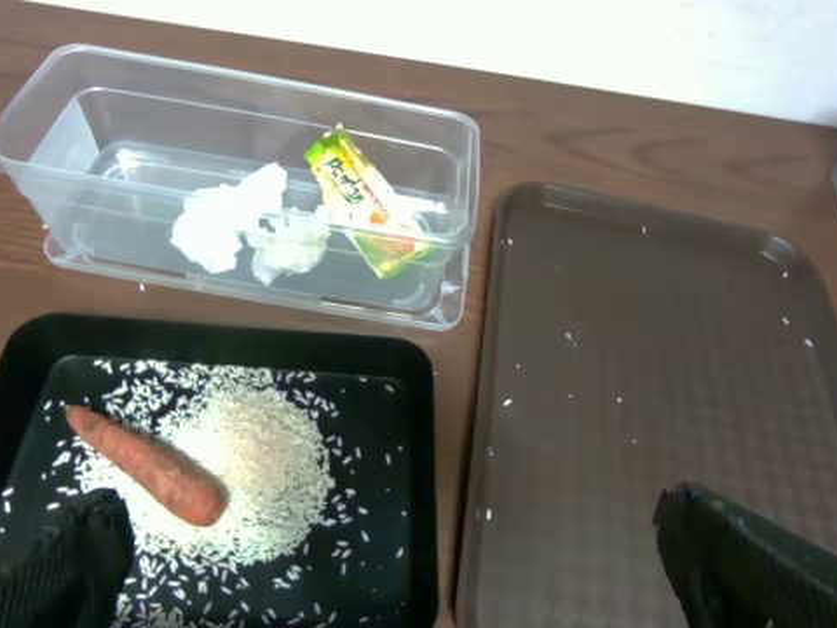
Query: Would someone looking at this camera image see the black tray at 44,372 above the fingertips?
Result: Yes
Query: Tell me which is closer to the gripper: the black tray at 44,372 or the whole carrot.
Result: The whole carrot
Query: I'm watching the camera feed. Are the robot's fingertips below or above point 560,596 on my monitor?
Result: Above
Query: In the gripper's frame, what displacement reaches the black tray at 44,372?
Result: 234 mm left, 130 mm down and 253 mm forward
